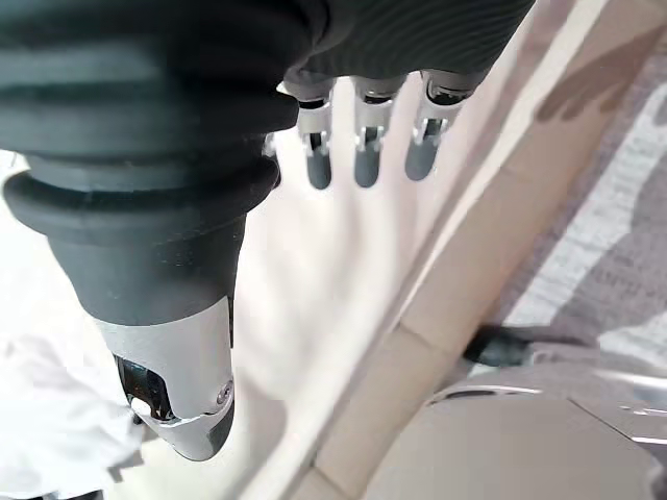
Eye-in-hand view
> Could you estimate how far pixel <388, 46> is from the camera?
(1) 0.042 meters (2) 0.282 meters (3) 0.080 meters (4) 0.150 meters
(3)
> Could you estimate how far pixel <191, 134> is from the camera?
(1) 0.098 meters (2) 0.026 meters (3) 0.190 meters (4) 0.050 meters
(4)
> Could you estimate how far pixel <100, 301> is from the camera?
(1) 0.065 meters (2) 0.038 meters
(1)
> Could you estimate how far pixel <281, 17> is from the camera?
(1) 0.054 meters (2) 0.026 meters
(1)
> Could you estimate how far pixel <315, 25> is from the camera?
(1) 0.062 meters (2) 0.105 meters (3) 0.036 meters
(1)
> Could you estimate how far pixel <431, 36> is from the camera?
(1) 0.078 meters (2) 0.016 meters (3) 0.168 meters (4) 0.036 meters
(1)
